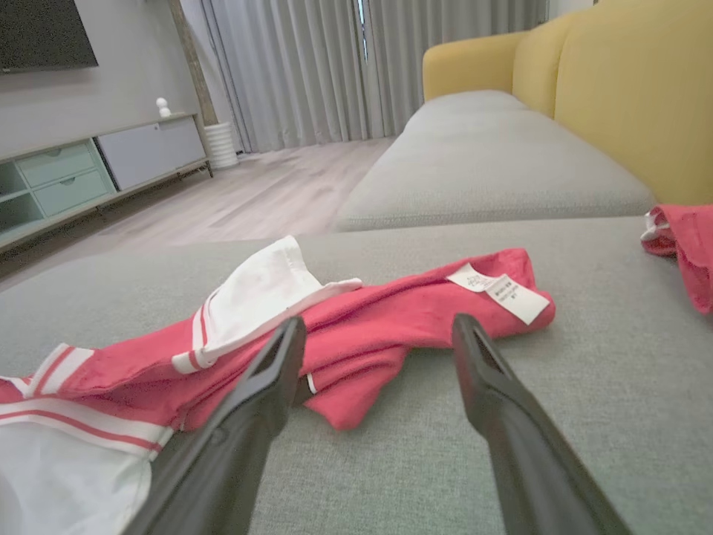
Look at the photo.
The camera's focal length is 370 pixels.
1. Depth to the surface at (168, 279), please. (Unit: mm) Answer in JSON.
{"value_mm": 411}
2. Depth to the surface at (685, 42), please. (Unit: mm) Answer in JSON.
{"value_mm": 536}
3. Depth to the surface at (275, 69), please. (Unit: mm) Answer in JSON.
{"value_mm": 3671}
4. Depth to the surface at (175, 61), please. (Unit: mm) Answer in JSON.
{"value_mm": 3192}
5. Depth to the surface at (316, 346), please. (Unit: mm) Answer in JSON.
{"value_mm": 208}
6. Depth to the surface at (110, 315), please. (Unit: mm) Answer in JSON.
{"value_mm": 355}
